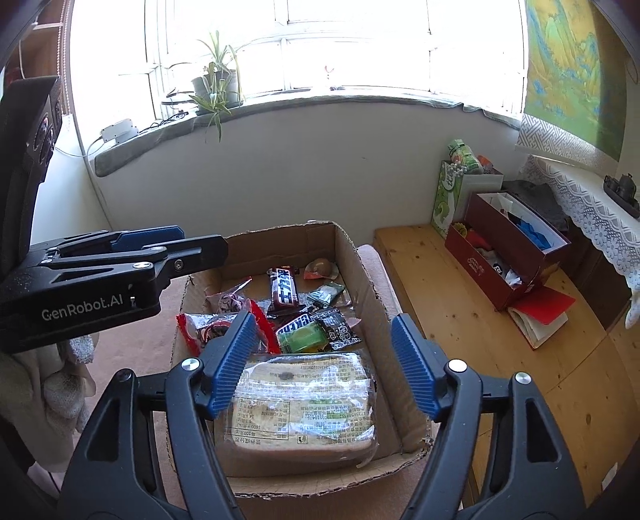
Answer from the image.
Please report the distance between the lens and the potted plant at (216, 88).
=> It's roughly 40.6 centimetres from the lens.
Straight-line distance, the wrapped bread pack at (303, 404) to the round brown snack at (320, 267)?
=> They're about 16.9 centimetres apart.
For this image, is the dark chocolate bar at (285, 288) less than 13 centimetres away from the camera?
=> no
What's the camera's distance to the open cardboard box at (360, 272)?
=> The camera is 23.5 centimetres from the open cardboard box at (360, 272).
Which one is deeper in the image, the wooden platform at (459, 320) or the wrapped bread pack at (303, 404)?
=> The wooden platform is the farther one.
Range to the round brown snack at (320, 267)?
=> It's 29.4 centimetres away.
